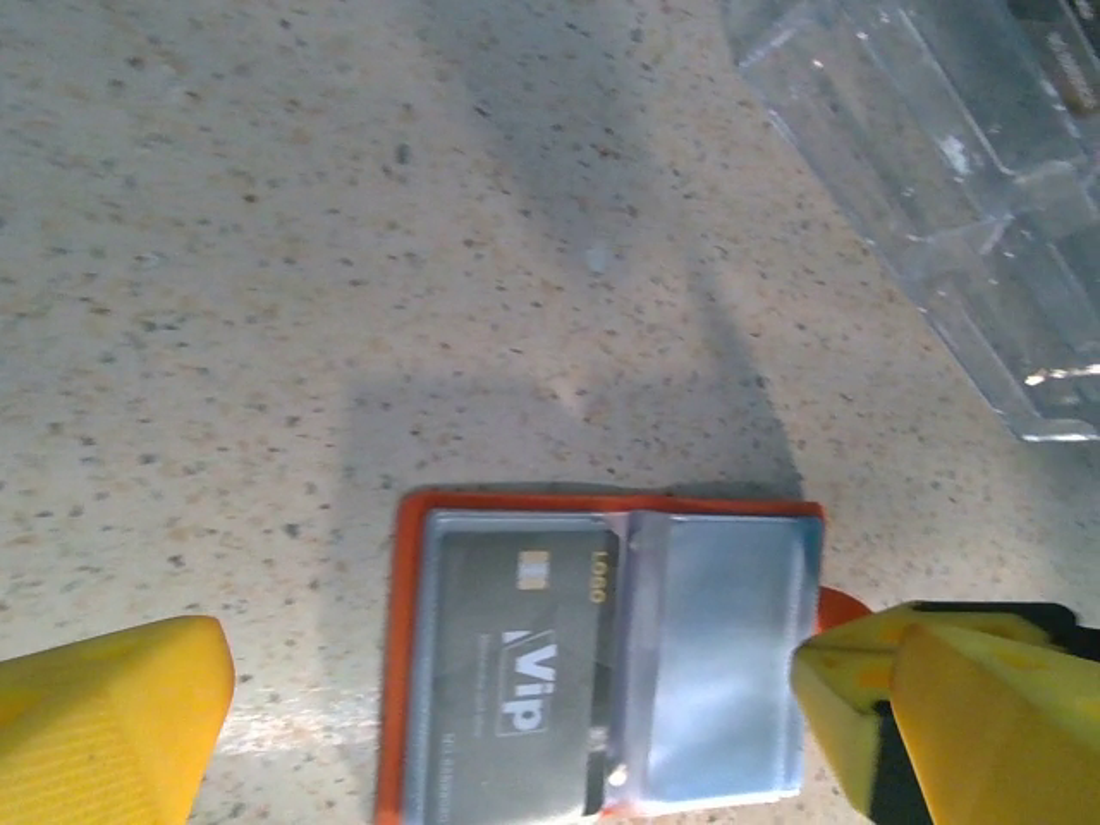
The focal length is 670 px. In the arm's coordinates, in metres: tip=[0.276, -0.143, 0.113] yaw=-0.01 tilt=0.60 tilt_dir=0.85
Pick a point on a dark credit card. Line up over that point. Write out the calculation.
Dark credit card: at (521, 666)
Where the gripper would land: (412, 523)
Gap right in the image: about 0.029 m
Gap up in the image: about -0.042 m
Image right, in the arm's axes = (cos(yaw), sin(yaw)) = (cos(-0.01), sin(-0.01)) = (1.000, -0.010)
Image up, in the arm's axes = (-sin(yaw), cos(yaw)) = (0.010, 1.000)
Move = gap right * image right + gap up * image up = 0.029 * (1.000, -0.010) + (-0.042) * (0.010, 1.000) = (0.029, -0.042) m
Goal = tip + move = (0.276, -0.143) + (0.029, -0.042) = (0.305, -0.185) m
Distance to move = sqrt(0.029^2 + (-0.042)^2) = 0.051 m
Lined up already (within 0.02 m)? 0.051 >= 0.02, so no
